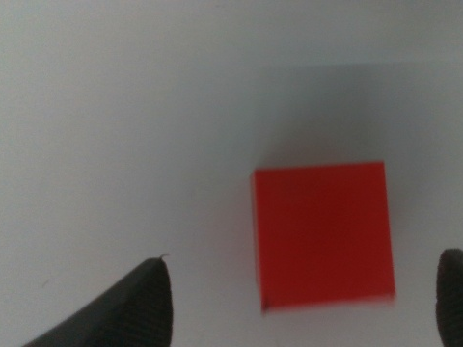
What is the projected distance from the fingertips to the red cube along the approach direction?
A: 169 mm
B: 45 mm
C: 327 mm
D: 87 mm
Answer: B
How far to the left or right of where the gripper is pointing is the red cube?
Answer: right 8 mm
